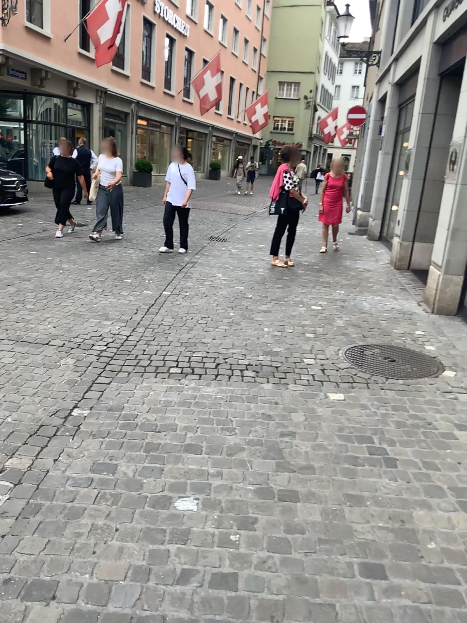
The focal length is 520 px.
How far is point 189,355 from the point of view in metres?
3.80

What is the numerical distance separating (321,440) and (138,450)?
0.95 m

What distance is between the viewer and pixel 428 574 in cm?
183

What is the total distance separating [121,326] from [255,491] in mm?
2401

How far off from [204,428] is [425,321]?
3034 mm

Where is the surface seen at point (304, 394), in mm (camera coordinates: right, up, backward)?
(454, -569, -3279)

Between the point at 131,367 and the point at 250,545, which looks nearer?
the point at 250,545

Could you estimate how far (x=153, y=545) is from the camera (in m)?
1.91

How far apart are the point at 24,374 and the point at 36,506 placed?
1.33 metres

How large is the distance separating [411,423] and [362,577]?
4.32 feet

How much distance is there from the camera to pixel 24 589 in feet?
5.44

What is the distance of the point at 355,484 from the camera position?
2.36 meters

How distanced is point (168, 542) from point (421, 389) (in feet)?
7.09

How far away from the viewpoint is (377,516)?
2152 mm

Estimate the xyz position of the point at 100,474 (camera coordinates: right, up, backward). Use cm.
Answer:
(-60, -76, -232)

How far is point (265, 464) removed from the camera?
247 cm

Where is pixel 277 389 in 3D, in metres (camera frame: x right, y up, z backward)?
(0.29, -0.55, -3.33)

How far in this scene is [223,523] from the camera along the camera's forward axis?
2049 millimetres

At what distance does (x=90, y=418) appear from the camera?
9.20 ft
